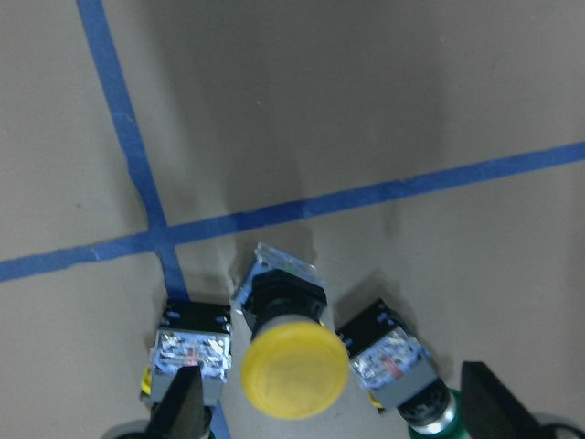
up-down alignment to the yellow-capped button, tool frame (cm) ... 0.9 up
left or right the yellow-capped button ... left
